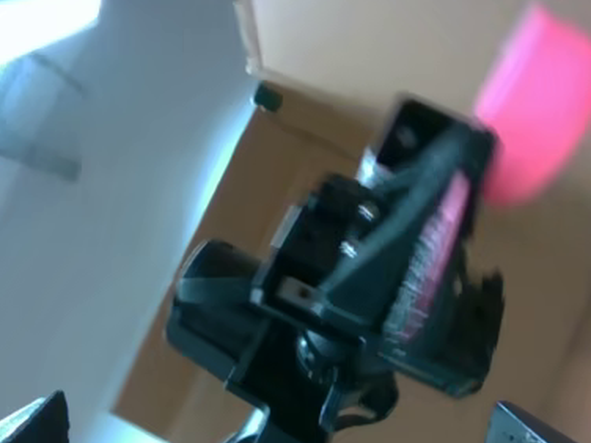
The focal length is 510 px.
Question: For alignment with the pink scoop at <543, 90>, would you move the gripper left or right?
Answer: right

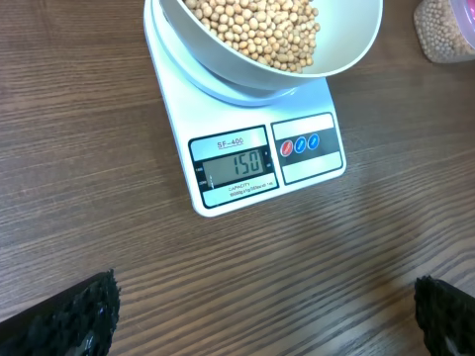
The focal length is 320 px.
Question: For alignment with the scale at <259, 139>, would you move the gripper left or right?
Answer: left

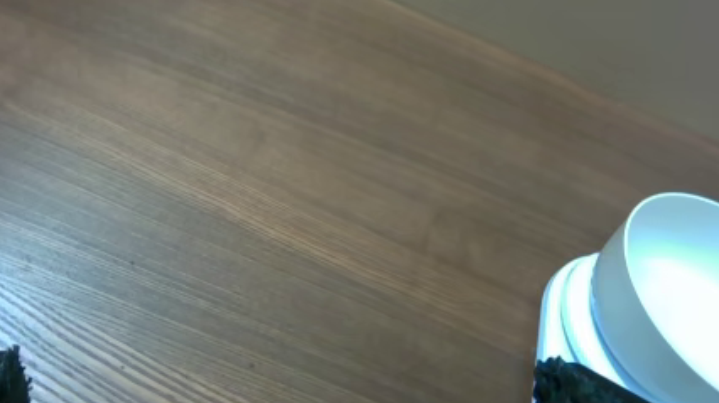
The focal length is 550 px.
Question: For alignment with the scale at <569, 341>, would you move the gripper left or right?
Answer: right

